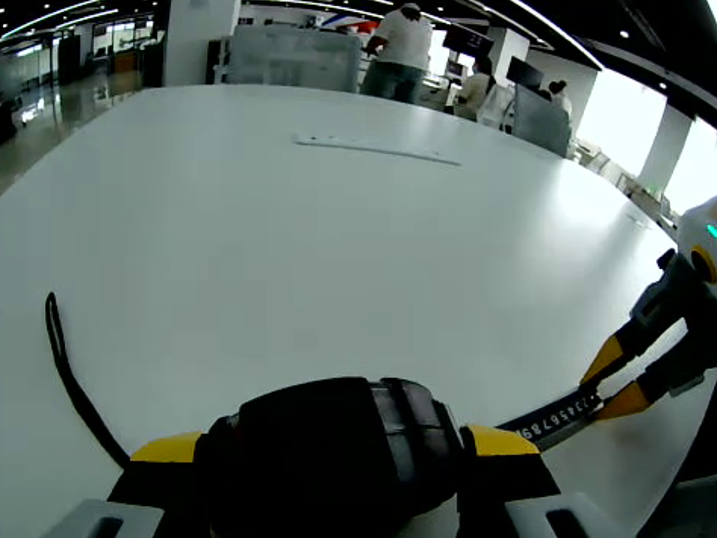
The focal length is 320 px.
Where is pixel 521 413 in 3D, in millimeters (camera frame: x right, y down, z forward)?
(104, 91, 171)

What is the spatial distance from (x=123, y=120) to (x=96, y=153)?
177 millimetres

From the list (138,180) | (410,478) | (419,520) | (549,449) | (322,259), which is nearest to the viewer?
(410,478)

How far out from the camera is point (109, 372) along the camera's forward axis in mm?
133

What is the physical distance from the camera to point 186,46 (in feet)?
9.40

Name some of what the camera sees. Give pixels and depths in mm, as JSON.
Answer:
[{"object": "black tape measure case", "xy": [321, 476], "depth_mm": 68}]

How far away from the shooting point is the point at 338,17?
4.73 meters

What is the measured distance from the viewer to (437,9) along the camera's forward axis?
4700 millimetres

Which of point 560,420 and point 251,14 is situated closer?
point 560,420

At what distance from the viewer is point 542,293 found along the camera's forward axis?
273mm

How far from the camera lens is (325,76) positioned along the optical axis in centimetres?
95.6

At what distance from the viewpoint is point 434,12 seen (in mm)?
4796

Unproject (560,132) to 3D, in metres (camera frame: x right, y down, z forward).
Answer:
(1.088, -0.741, 1.364)

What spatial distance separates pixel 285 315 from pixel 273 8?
6.63 meters

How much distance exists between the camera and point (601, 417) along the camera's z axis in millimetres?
170

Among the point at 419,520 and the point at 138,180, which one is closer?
the point at 419,520

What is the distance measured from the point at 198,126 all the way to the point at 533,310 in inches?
20.46

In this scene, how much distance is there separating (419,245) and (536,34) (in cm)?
677.6
